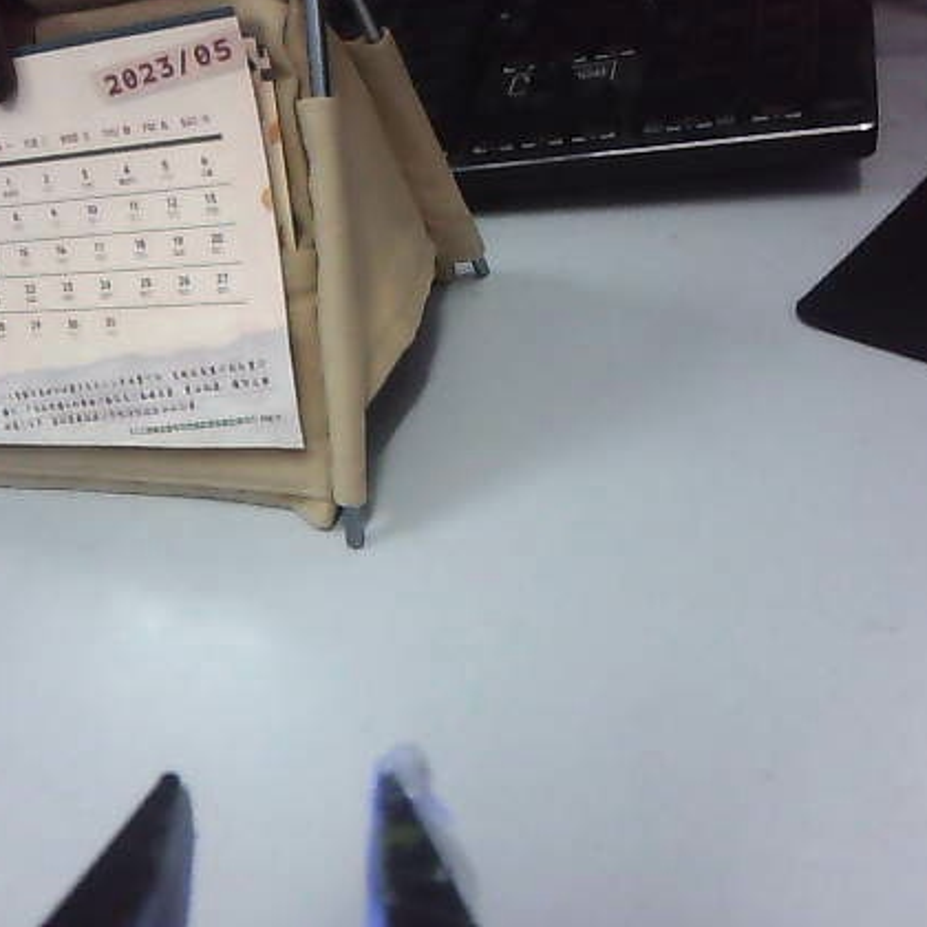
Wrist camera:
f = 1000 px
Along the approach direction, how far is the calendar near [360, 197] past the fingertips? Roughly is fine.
20cm

